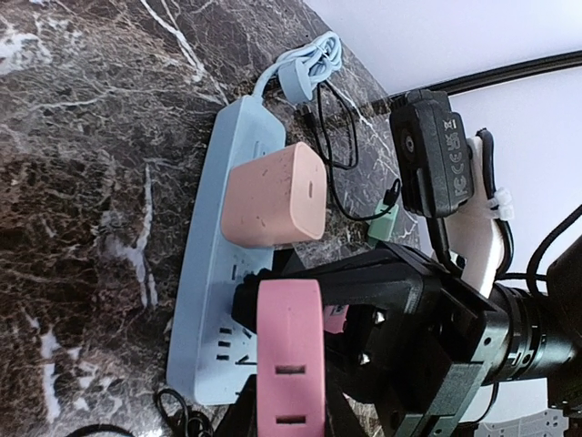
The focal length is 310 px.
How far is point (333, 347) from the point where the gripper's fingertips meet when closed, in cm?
5.9

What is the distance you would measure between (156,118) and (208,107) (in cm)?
4.4

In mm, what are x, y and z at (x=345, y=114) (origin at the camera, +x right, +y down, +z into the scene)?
(82, -139, 390)

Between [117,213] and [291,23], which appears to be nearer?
[117,213]

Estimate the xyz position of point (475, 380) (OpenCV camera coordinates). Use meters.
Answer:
(0.072, 0.060, 0.091)

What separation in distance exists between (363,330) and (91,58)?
188mm

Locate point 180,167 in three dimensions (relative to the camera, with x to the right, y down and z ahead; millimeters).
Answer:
(-57, -29, 166)

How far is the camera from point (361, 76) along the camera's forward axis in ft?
1.628

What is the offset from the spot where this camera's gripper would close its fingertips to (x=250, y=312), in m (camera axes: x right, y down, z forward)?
(-0.017, -0.013, 0.041)

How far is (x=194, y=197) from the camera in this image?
0.171 m

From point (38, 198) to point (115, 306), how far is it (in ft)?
0.191

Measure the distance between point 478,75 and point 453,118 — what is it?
28.13 inches

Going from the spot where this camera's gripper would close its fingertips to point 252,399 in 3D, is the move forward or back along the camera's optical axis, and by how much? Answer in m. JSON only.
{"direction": "back", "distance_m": 0.018}

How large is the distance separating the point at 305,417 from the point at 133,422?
0.336 ft

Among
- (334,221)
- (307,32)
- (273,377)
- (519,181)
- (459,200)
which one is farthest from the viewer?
(519,181)

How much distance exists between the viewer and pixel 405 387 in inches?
4.44

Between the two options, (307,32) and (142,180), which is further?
(307,32)

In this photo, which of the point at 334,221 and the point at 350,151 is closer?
the point at 334,221

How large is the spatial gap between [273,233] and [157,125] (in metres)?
0.090

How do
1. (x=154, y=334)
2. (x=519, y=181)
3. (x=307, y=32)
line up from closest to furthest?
(x=154, y=334) < (x=307, y=32) < (x=519, y=181)

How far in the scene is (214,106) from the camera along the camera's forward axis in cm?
19.4

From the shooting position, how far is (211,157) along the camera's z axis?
0.554ft

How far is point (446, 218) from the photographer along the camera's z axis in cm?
13.3

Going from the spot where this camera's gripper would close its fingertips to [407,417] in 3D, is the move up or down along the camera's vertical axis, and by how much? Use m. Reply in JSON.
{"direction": "down", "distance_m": 0.022}

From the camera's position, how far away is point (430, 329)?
0.373 ft

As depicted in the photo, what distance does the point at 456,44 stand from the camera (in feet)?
1.651

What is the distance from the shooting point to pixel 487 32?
451mm
